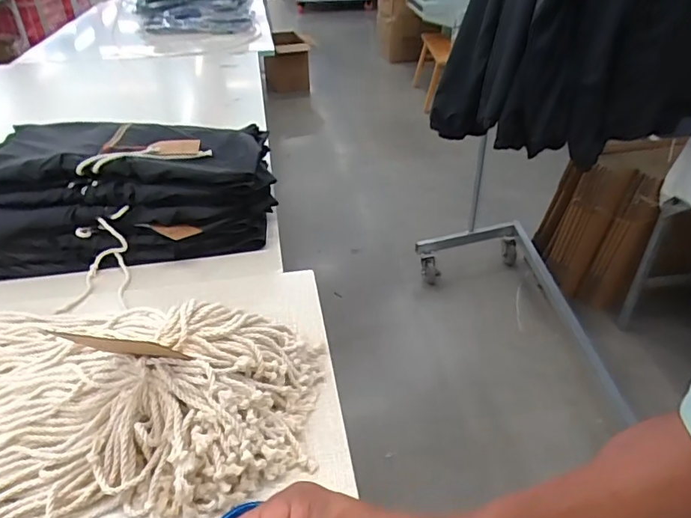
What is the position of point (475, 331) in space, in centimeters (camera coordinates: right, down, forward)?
(50.8, 28.8, 198.6)

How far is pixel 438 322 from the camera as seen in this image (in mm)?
1993

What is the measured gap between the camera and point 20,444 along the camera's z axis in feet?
1.867

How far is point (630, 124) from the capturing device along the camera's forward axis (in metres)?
1.144

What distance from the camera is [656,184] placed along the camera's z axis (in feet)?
5.275

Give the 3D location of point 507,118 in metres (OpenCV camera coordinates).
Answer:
(0.369, -0.321, 1.156)

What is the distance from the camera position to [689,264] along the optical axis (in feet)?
5.719

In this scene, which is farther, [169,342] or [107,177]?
[107,177]

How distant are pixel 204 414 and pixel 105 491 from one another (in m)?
0.133

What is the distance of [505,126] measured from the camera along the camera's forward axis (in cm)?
117.2

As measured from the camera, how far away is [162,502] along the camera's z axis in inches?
21.41

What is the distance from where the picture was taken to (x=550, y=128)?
1.130 metres

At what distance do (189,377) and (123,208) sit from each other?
44.6 cm

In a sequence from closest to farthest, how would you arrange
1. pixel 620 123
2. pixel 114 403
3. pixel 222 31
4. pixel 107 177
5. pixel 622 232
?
pixel 114 403 → pixel 107 177 → pixel 620 123 → pixel 622 232 → pixel 222 31

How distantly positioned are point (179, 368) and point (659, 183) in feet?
5.256

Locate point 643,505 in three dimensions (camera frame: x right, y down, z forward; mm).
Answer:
(156, 129, 267)

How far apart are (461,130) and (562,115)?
34.9 cm

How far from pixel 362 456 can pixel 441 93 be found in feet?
3.384

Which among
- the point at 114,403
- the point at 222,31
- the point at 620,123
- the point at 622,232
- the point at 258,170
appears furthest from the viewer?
the point at 222,31

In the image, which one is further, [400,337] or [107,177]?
[400,337]

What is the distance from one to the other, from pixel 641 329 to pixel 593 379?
1.053 feet

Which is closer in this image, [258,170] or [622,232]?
[258,170]

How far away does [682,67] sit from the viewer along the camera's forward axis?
43.61 inches
